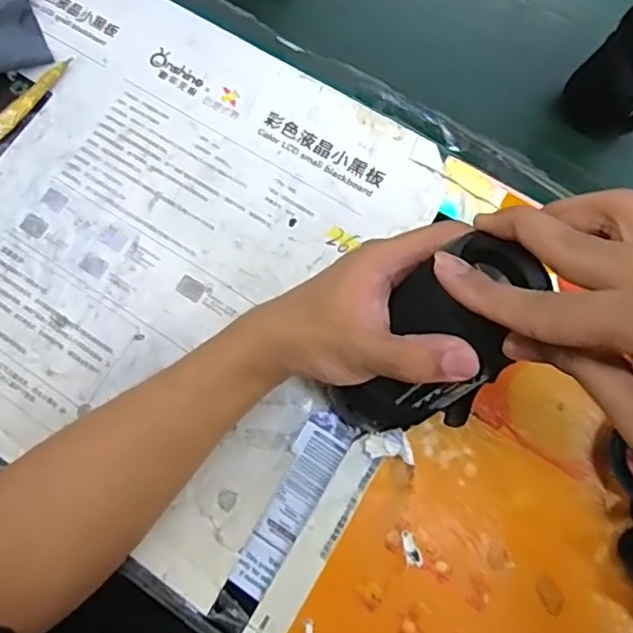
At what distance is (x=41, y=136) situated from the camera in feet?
1.46

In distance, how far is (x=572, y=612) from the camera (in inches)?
16.74

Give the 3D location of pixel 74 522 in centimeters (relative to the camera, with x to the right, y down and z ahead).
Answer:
(-13.9, 11.2, 35.2)

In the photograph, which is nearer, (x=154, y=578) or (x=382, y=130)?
(x=154, y=578)

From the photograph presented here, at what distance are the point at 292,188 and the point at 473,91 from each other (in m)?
0.22

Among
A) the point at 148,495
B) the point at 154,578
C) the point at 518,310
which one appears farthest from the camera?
the point at 154,578

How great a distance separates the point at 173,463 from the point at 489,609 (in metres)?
0.22

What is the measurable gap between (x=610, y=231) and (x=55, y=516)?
0.33m

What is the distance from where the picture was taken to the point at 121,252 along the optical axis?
0.44 m

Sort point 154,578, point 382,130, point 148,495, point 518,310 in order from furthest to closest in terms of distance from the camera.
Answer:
1. point 382,130
2. point 154,578
3. point 148,495
4. point 518,310

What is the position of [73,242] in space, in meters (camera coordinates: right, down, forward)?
(-0.190, -0.060, 0.440)

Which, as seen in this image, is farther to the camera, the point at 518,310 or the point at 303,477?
the point at 303,477

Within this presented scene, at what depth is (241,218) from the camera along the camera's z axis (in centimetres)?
44.8

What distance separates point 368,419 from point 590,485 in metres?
0.16

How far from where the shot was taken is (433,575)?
42.1cm

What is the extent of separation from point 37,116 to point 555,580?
0.50 meters

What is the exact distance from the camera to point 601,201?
28.1 cm

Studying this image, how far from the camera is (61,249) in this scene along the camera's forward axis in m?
0.44

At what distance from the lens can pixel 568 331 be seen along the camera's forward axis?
0.25 meters

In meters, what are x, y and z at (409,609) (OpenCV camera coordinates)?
(0.055, 0.177, 0.418)

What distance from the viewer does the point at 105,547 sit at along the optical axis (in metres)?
0.37

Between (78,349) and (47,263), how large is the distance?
2.82 inches
